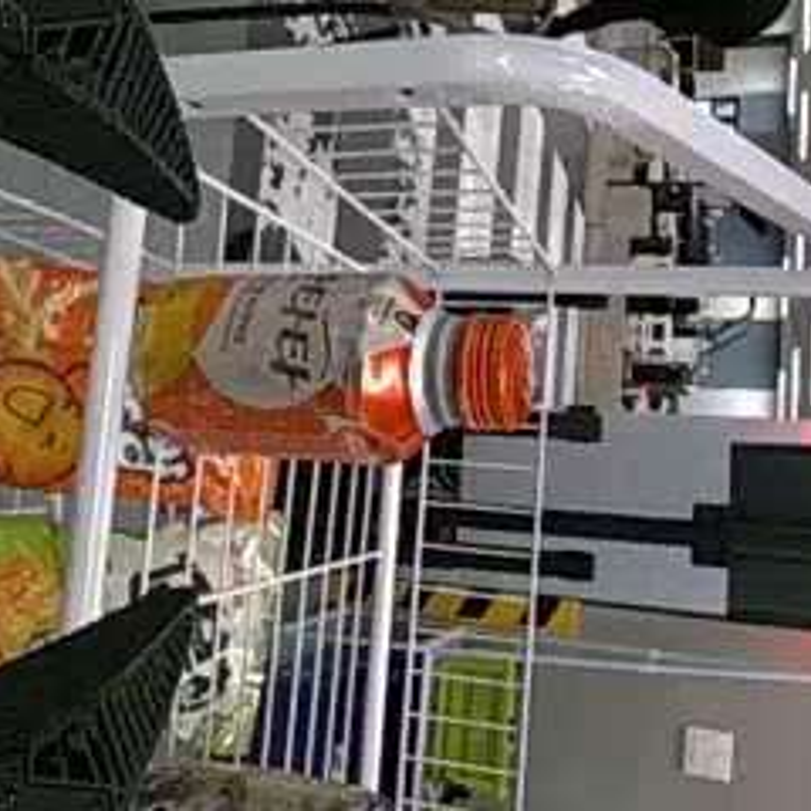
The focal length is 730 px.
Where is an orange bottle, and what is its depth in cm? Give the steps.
Location: (309, 366)
Opposite edges: (136, 368), (532, 368)
Size in the image = 532 − 136 = 396 px
Actual size ≈ 13.4 cm
Distance from the camera = focal length × actual size ÷ size in the image = 730 × 13.4 ÷ 396 = 24.7 cm
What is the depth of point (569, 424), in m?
1.63
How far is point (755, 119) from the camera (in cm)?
956.6
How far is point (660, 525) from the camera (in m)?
1.30
